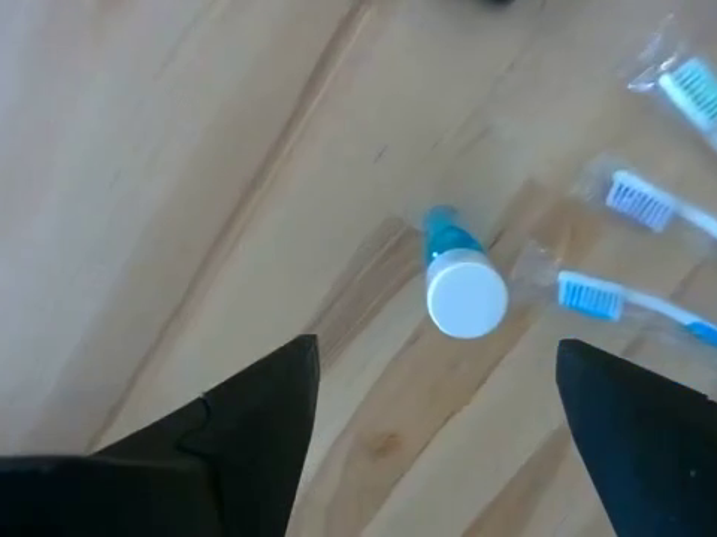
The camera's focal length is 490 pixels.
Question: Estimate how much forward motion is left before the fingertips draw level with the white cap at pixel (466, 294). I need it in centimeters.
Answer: Roughly 2.5 centimeters.

